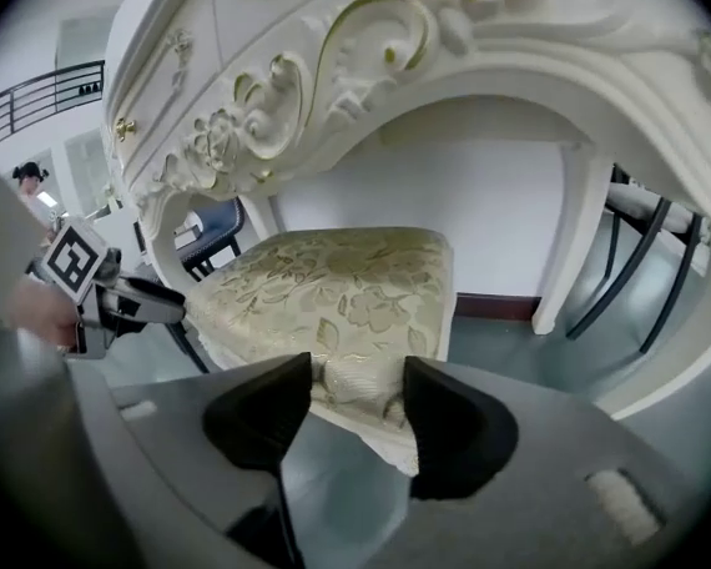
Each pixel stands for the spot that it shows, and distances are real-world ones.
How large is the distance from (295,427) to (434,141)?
518mm

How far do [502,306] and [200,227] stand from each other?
4.065 feet

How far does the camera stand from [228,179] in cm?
10.7

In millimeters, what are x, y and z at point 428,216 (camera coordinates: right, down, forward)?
(195, -180, 466)

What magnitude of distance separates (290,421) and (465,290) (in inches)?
24.12

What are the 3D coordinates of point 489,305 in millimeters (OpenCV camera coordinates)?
(434, 73, 541)

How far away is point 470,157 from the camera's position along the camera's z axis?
13.22 inches

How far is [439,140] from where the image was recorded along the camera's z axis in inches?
13.31

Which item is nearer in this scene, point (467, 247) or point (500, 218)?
point (500, 218)

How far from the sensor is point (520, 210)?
35.4 centimetres

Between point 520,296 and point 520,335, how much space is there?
0.126m

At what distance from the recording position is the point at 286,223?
2.201 feet

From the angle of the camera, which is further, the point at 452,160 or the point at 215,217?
the point at 215,217

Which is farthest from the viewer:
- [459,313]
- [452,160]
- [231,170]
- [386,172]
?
[459,313]

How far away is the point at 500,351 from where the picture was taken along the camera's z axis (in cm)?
47.7

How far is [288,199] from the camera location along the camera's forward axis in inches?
23.48

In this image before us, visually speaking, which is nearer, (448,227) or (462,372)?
(462,372)

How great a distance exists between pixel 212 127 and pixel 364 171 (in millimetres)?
440

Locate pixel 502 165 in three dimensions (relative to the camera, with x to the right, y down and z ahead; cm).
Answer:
(33.4, -26.4, 31.6)

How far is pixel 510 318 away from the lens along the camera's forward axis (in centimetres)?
53.4

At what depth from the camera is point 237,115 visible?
70 millimetres

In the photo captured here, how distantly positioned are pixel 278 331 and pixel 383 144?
1.555 feet

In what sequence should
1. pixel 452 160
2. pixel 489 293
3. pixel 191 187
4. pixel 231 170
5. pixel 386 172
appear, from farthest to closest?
pixel 489 293, pixel 386 172, pixel 452 160, pixel 191 187, pixel 231 170
